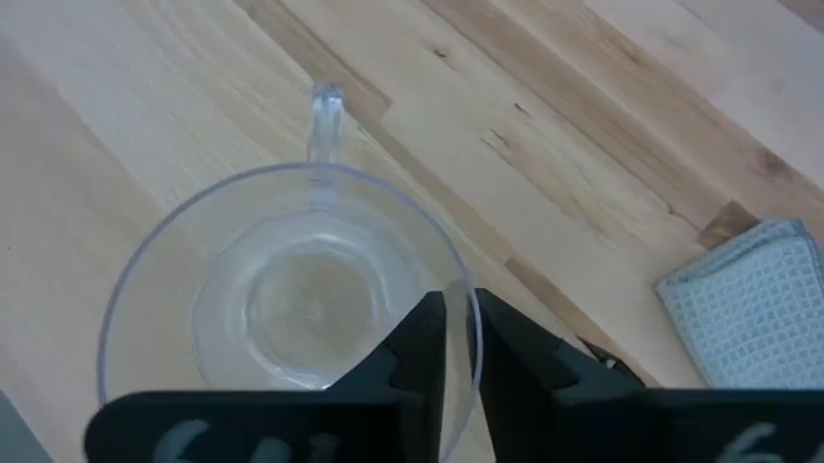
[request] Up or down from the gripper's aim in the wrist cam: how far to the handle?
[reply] Roughly 2.7 cm up.
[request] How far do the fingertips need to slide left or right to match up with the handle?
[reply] 5.1 cm to the left to line up with the handle.
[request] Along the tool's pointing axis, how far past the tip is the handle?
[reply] Looks like 8.3 cm.
